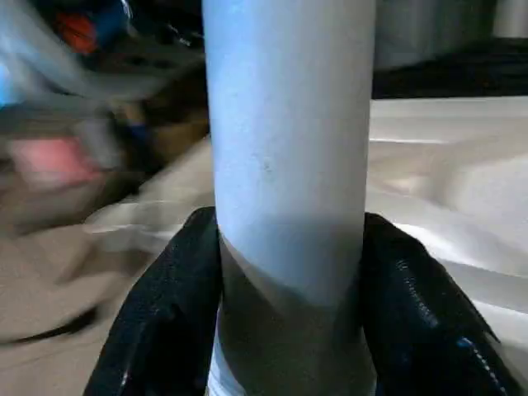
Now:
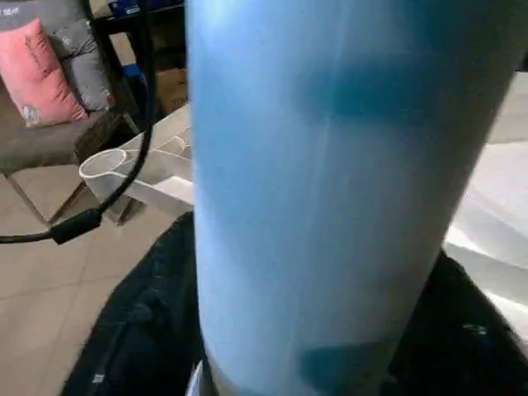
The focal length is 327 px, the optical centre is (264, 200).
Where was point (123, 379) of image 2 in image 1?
on the gripper
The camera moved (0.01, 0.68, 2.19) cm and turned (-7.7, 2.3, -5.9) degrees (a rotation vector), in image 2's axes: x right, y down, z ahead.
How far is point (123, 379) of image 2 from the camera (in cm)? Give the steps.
Same point in image 1: it moves with the camera, so can't triangulate
Depth by eye ≈ 5.4 cm
